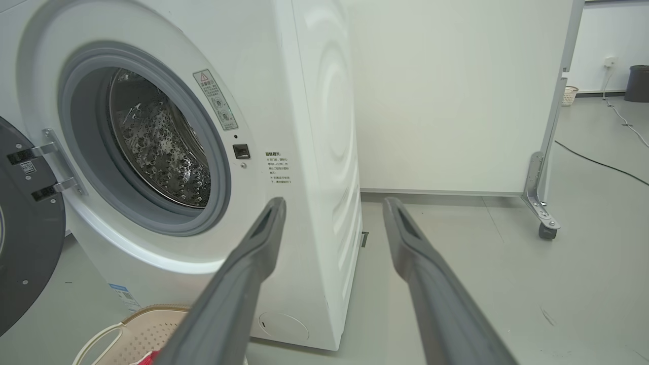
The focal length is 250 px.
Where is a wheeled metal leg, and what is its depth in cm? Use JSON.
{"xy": [548, 227], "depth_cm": 70.5}
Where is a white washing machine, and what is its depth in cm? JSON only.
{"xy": [185, 97], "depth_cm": 32.7}
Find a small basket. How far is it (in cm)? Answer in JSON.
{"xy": [147, 328], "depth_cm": 53.0}
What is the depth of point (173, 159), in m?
0.51
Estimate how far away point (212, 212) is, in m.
0.41
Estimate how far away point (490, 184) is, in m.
0.86
